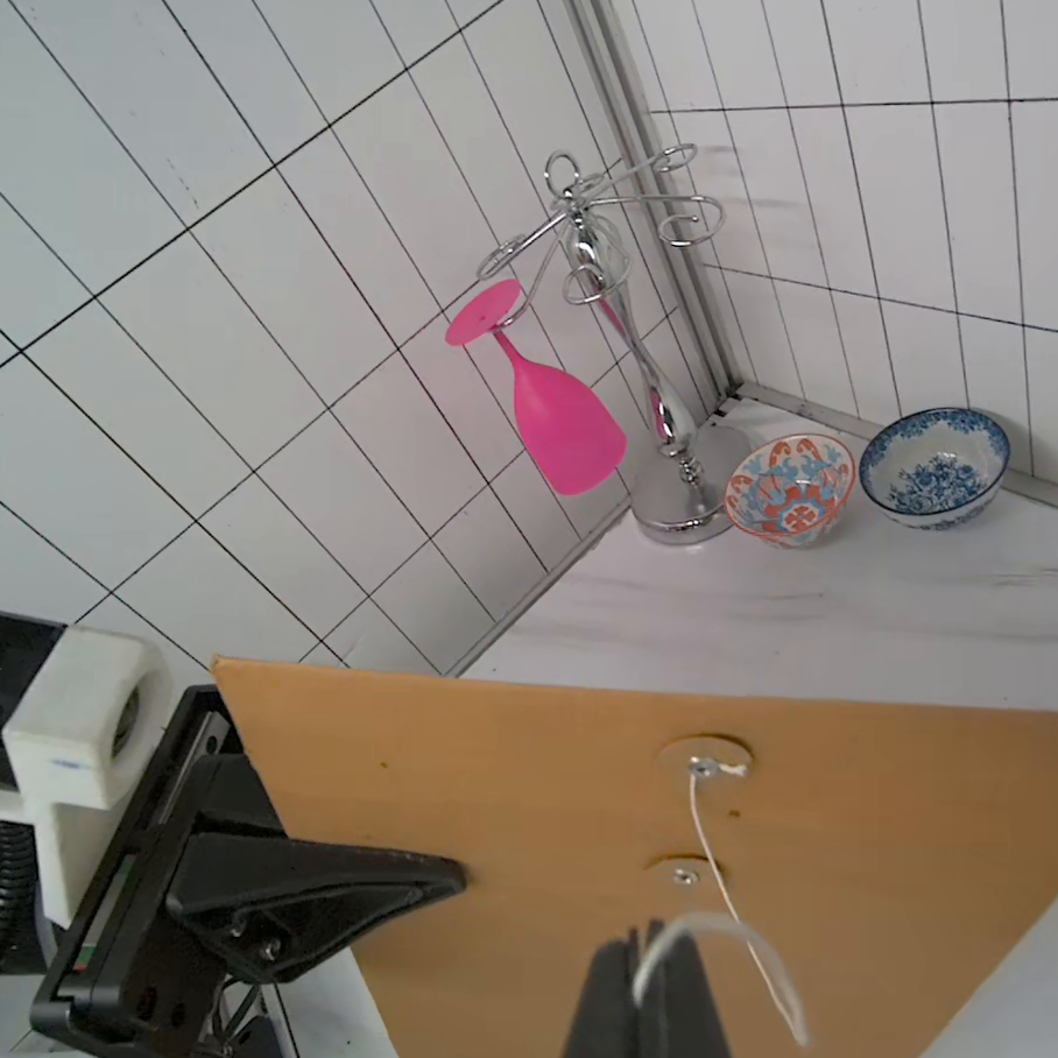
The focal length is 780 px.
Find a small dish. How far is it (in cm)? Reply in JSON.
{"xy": [932, 463], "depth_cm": 70.1}
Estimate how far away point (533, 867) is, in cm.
24.2
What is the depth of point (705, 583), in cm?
74.6
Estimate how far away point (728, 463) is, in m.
0.823
